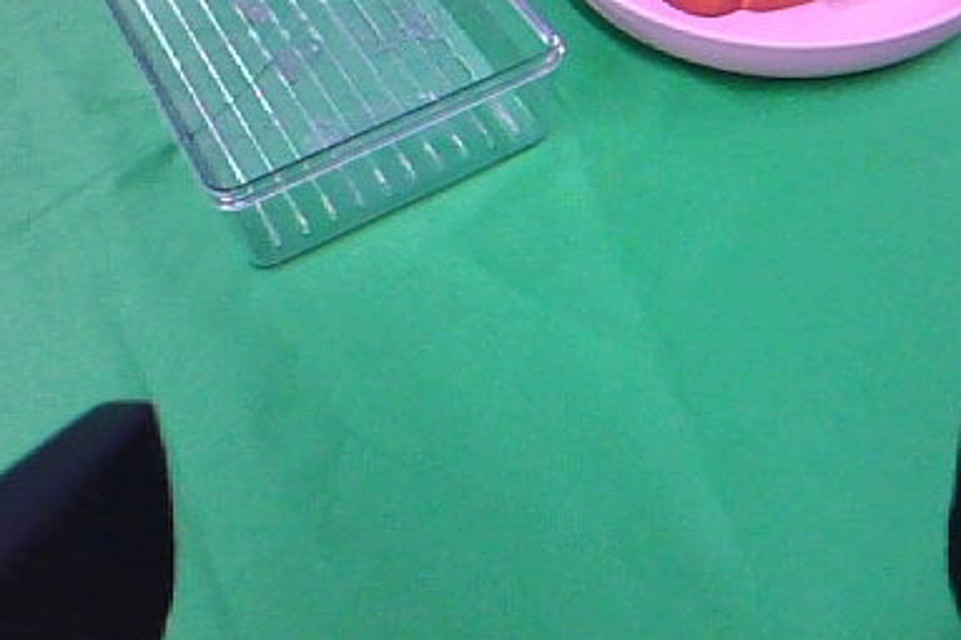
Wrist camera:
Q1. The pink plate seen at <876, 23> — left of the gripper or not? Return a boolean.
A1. False

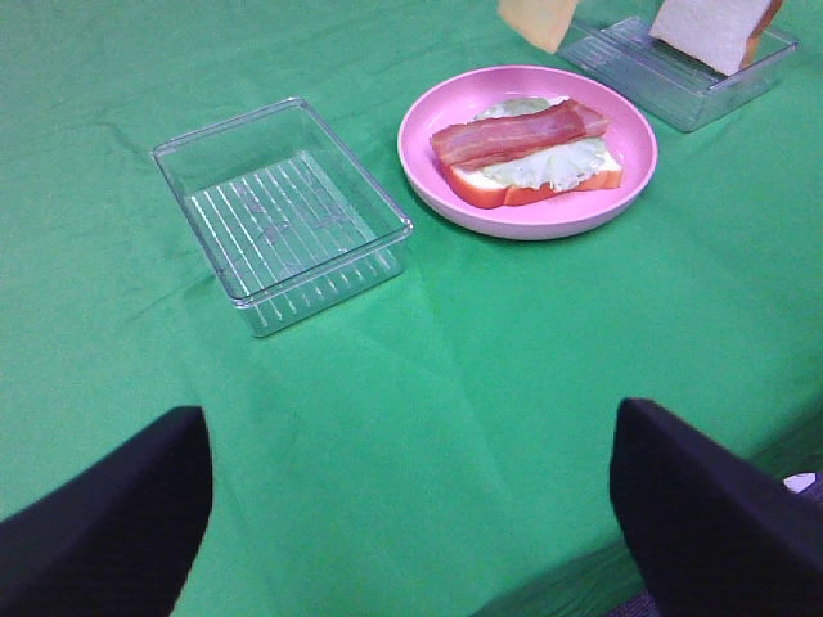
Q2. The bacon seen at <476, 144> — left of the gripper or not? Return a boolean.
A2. False

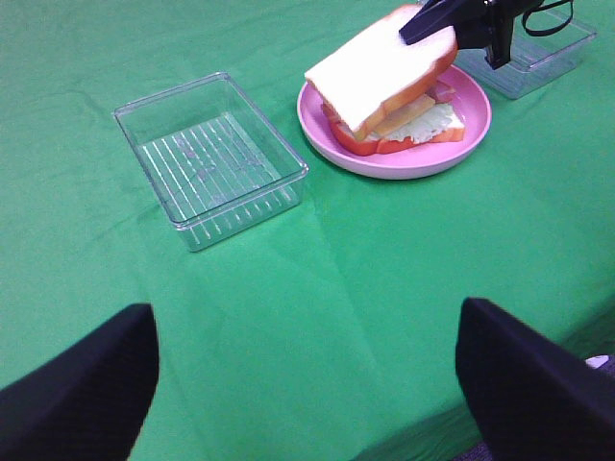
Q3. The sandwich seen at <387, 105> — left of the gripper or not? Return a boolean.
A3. False

